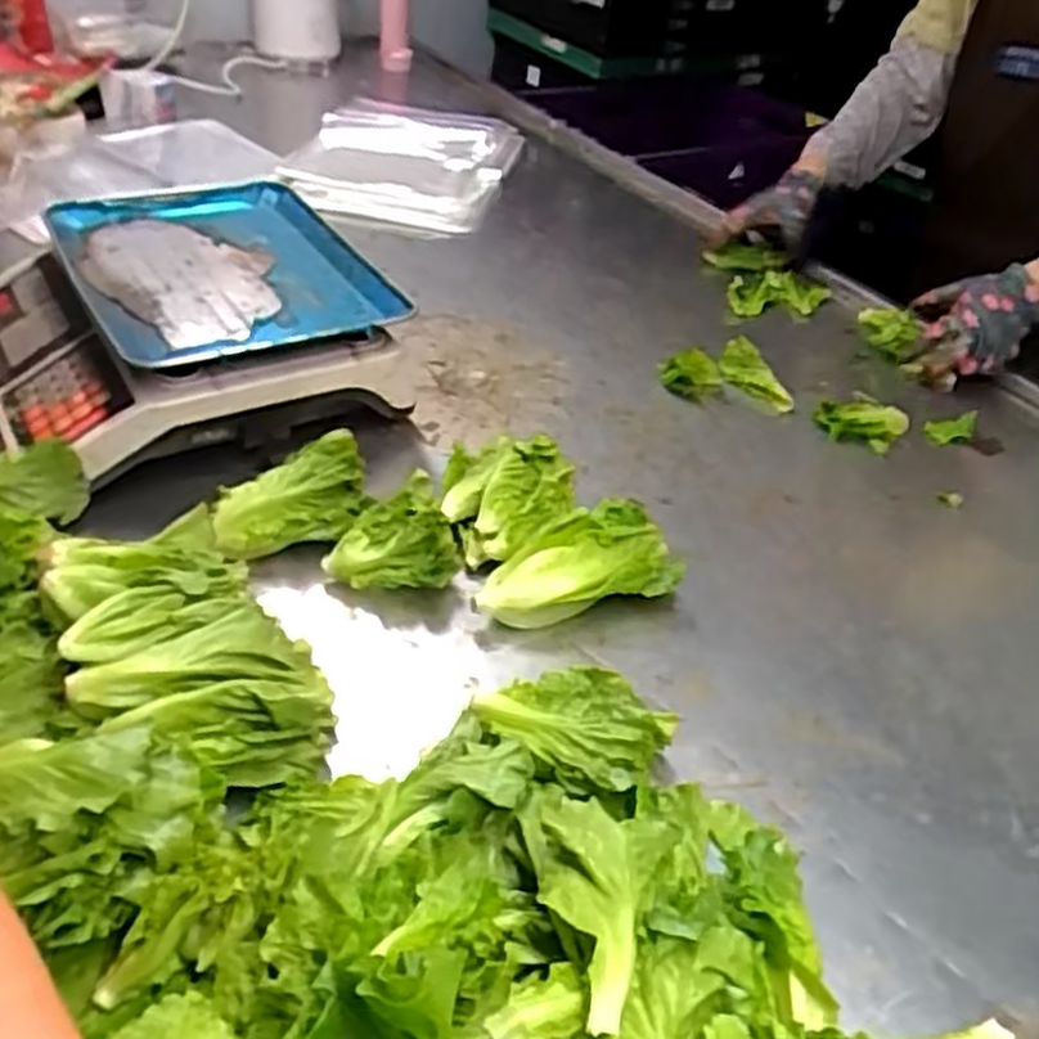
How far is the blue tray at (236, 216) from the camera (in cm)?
85.2
